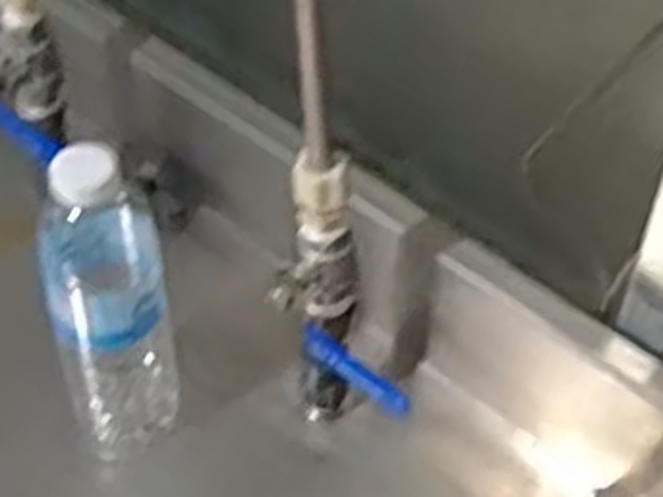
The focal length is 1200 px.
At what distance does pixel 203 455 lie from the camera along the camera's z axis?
702 millimetres

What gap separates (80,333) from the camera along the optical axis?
2.039 feet

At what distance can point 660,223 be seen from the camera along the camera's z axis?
607 millimetres

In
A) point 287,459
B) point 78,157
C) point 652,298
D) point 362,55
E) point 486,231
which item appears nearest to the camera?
point 78,157

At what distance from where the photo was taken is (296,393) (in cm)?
72.2

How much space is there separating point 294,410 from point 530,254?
0.669ft

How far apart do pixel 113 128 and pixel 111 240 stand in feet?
0.80

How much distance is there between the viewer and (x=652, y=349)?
2.136ft

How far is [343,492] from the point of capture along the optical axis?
694 millimetres

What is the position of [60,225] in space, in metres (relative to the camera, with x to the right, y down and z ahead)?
(-0.132, -0.011, 0.581)

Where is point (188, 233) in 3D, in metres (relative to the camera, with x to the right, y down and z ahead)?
(-0.097, -0.010, 0.813)

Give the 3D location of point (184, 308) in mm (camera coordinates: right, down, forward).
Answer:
(-98, 40, 794)

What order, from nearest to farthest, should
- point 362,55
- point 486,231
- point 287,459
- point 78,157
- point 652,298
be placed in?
1. point 78,157
2. point 652,298
3. point 287,459
4. point 486,231
5. point 362,55

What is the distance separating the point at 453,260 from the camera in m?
0.68

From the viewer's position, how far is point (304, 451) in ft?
2.33

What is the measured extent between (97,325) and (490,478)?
24.7 cm

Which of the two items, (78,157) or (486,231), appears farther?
(486,231)

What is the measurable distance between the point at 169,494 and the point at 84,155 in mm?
221

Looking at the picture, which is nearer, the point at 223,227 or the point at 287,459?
the point at 287,459

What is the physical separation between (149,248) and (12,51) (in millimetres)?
174

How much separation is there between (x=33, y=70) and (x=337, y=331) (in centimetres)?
24.9

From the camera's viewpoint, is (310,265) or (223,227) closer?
(310,265)

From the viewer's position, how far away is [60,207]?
0.57 meters
